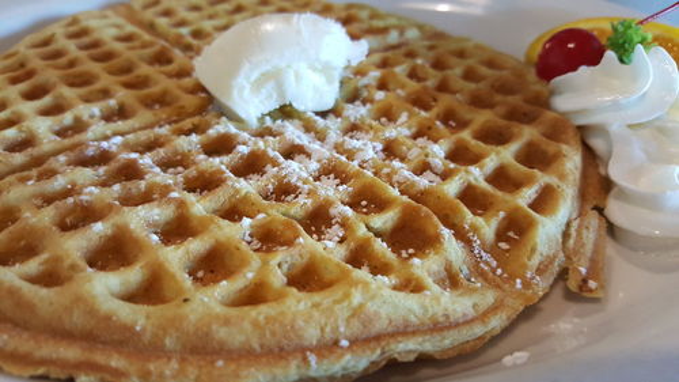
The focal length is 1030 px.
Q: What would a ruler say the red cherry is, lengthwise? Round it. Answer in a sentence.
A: It measures roughly 2 centimetres.
